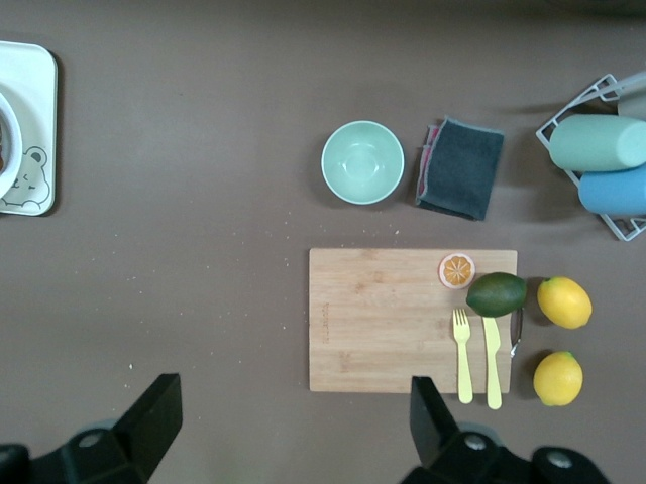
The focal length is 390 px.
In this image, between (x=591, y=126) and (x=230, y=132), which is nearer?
(x=591, y=126)

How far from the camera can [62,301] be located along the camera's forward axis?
653 mm

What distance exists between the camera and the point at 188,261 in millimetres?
643

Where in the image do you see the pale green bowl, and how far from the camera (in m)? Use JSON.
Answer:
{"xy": [361, 162], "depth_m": 0.605}

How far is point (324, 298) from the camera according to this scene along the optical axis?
629mm

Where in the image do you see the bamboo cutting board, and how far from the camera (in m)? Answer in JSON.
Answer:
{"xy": [409, 320], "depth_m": 0.628}

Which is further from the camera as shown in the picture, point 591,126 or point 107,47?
point 107,47

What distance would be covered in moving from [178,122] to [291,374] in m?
0.45

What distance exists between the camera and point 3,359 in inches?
26.10

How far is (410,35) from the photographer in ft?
1.97

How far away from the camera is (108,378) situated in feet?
2.18

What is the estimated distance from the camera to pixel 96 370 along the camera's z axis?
2.177 feet

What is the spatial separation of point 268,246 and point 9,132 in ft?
1.47

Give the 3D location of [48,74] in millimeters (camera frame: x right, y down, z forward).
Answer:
(-437, -269, 611)

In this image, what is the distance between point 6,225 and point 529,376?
2.972 feet

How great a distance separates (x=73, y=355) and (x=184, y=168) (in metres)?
0.37

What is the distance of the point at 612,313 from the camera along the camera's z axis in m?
0.63

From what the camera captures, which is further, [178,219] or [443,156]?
[178,219]

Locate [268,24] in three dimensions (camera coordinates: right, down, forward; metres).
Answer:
(-0.088, -0.342, 0.604)
